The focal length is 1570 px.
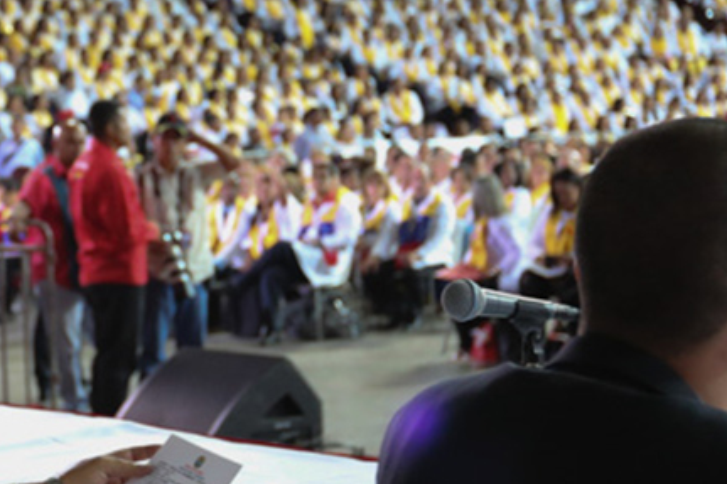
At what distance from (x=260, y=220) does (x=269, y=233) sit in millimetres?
259

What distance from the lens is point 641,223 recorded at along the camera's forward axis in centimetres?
158

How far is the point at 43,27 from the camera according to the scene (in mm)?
17682

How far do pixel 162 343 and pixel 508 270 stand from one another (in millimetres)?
2321

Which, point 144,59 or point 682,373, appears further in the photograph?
point 144,59

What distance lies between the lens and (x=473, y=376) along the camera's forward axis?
177 centimetres

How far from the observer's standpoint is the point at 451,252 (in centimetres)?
1157

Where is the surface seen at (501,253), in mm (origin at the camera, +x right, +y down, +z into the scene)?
(848, 71, 9743)

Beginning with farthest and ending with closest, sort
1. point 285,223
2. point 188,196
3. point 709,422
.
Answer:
1. point 285,223
2. point 188,196
3. point 709,422

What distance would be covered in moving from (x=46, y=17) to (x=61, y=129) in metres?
10.5

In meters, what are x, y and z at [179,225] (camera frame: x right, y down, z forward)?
(-1.03, -0.09, 8.74)

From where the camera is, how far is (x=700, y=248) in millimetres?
1573

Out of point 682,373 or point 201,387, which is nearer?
point 682,373

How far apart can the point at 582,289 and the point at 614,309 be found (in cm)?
6

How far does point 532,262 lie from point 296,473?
6255 mm

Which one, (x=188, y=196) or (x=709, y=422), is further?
(x=188, y=196)

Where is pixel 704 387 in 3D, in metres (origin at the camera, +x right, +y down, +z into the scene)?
(0.34, 0.15, 1.63)

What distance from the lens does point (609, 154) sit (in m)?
1.64

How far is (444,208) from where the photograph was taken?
11553 mm

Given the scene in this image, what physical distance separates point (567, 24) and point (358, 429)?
1499 cm

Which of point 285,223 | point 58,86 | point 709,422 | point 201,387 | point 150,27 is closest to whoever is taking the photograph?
point 709,422

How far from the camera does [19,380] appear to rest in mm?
9642

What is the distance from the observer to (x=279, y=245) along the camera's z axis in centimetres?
1134
